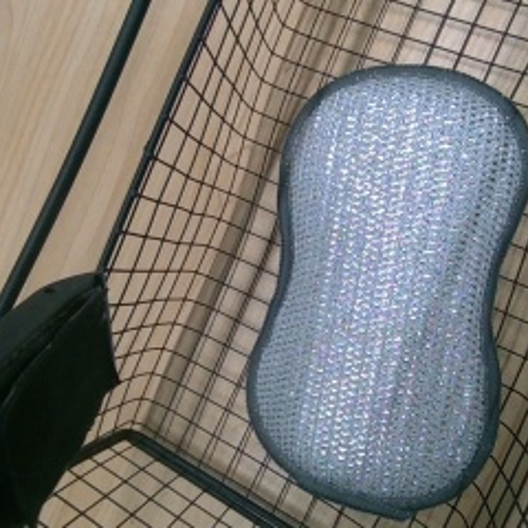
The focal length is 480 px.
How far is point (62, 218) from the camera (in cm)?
26.0
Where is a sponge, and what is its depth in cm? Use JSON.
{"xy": [394, 298], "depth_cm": 18.7}
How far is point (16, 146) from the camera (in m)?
0.27
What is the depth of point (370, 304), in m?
0.19
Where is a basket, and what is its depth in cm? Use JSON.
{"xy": [168, 221], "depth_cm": 23.9}
